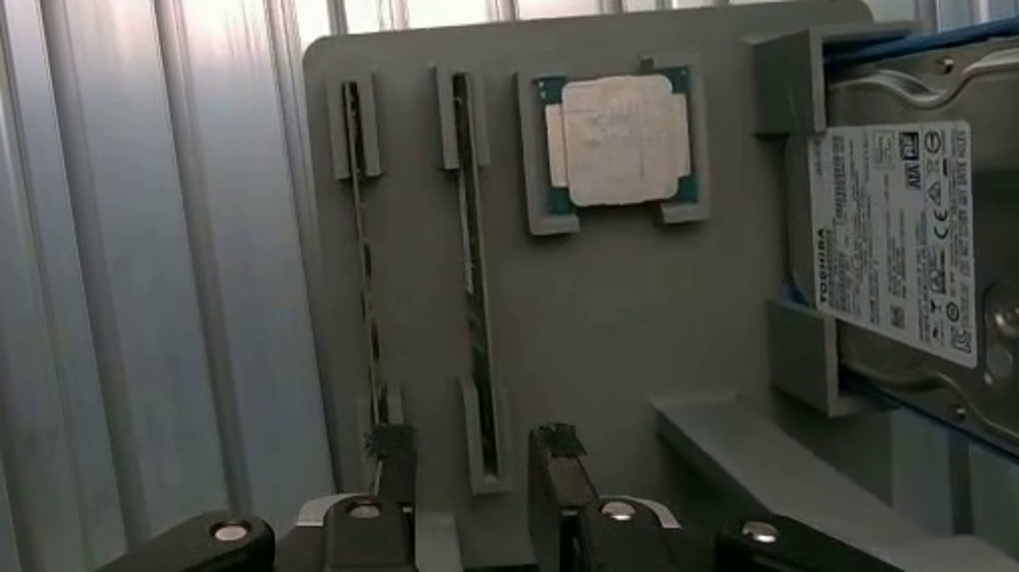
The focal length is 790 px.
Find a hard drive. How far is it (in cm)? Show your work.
Pixel: (929, 199)
Edges: (928, 37), (928, 414)
Span in the image = 414 − 37 = 377 px
Real span ≈ 10.4 cm
Distance from the camera = focal length × real span ÷ span in the image = 790 × 10.4 ÷ 377 = 21.8 cm
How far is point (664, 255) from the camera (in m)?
0.285
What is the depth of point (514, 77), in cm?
27.6
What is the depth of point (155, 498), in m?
0.291
